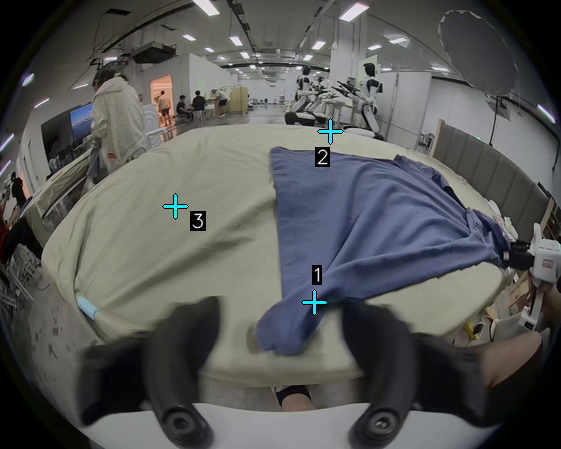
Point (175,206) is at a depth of 235 millimetres.
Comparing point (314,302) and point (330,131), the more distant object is point (330,131).
